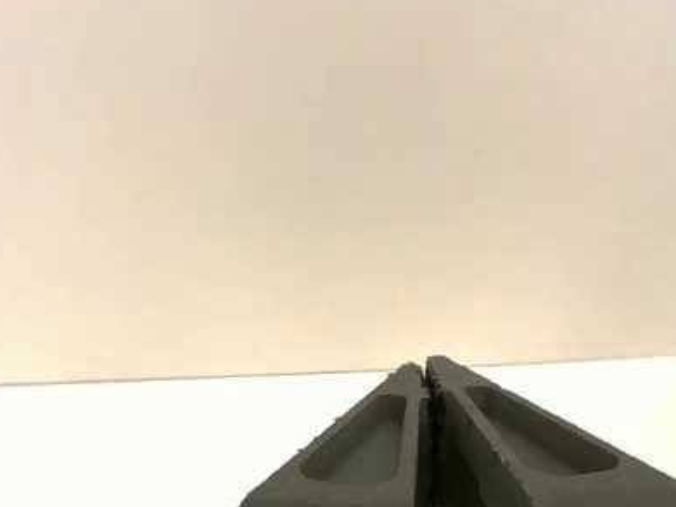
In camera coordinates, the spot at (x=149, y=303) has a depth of 68.6 centimetres.
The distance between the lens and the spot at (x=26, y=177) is 59.1 centimetres.
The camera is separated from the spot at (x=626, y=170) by 76.3 centimetres.
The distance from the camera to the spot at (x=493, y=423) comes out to 10.4 centimetres.
